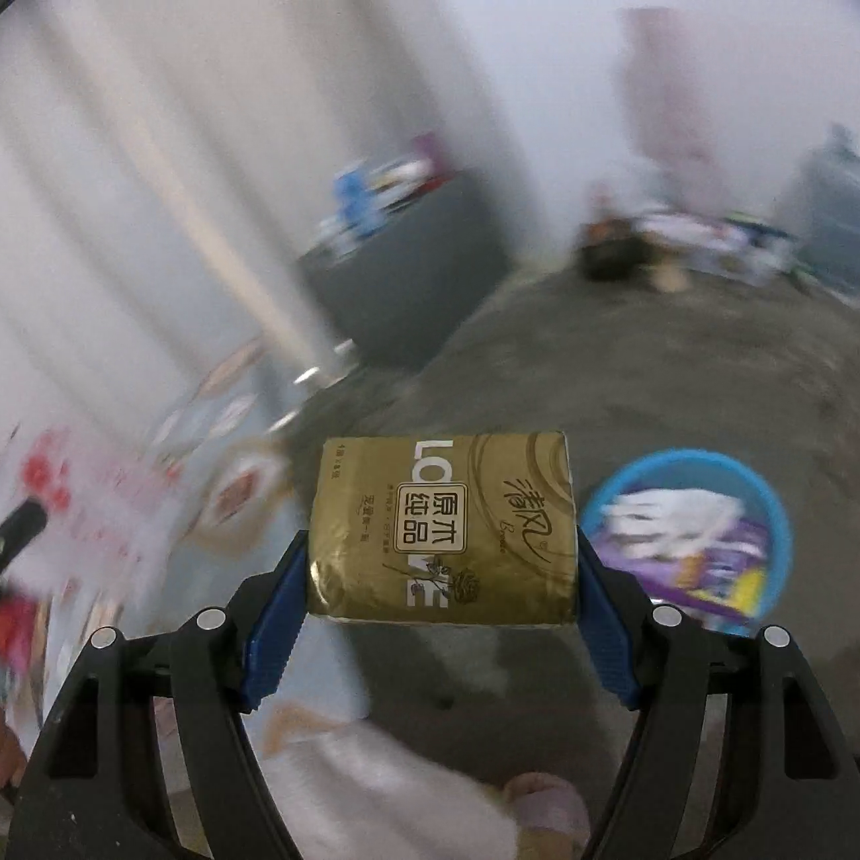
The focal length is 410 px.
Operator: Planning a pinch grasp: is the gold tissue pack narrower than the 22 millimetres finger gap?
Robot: No.
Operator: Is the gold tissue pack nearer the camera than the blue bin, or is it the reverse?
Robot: The gold tissue pack is in front.
